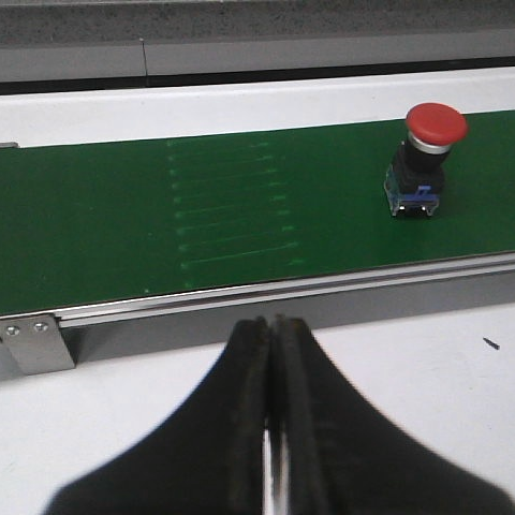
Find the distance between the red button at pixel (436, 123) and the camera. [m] 0.327 metres.
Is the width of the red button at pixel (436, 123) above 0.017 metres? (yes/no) Yes.
